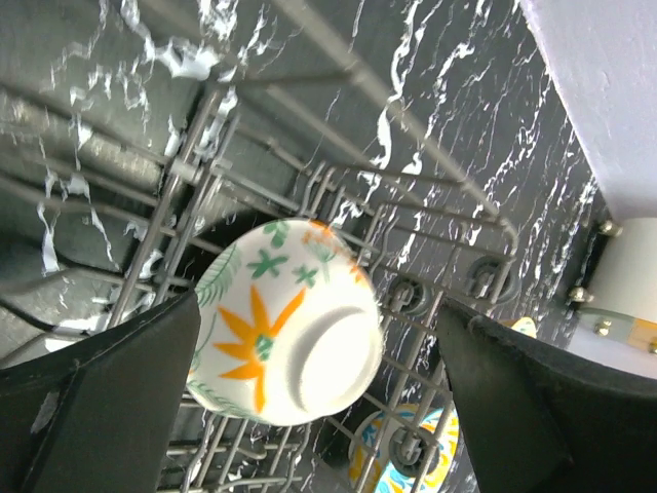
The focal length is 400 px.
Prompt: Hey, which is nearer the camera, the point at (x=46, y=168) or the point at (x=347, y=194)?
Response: the point at (x=46, y=168)

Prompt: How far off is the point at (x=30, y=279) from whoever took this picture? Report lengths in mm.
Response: 160 millimeters

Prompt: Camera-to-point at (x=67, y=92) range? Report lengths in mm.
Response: 152 millimeters

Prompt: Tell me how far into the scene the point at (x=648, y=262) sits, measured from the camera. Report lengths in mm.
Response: 603 millimeters

